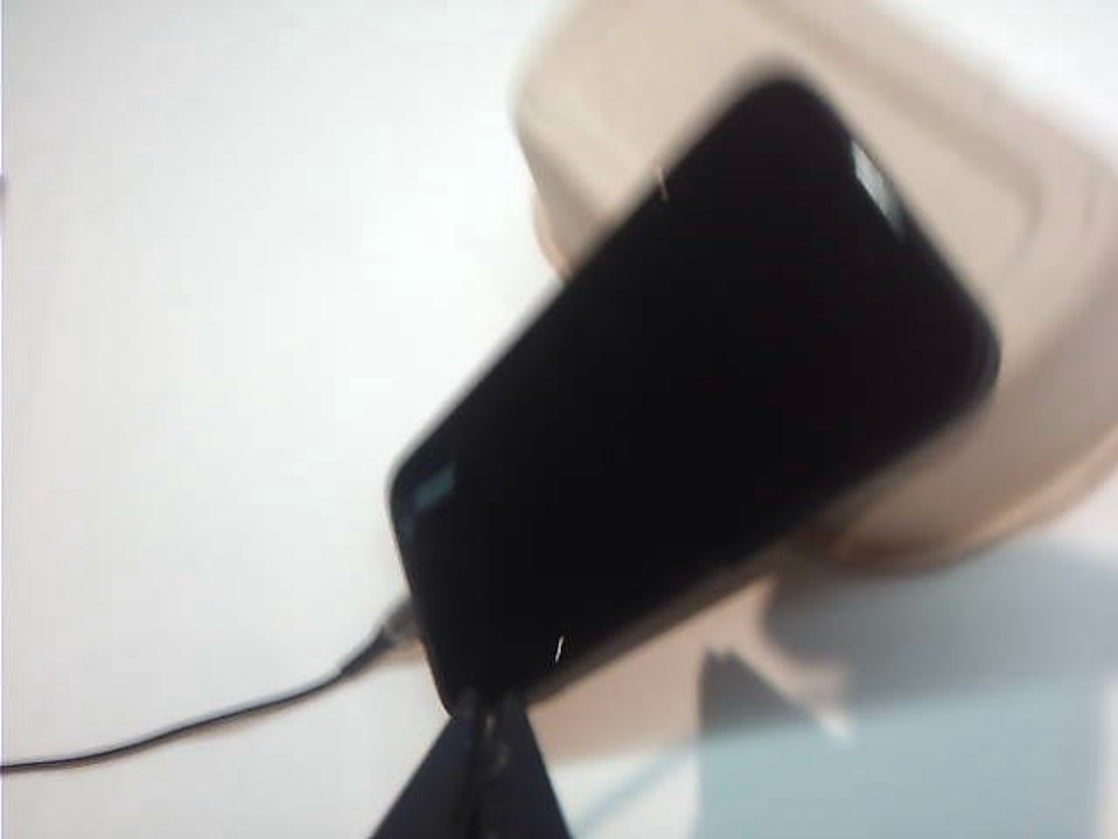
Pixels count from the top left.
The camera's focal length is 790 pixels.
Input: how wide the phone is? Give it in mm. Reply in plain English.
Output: About 77 millimetres across.
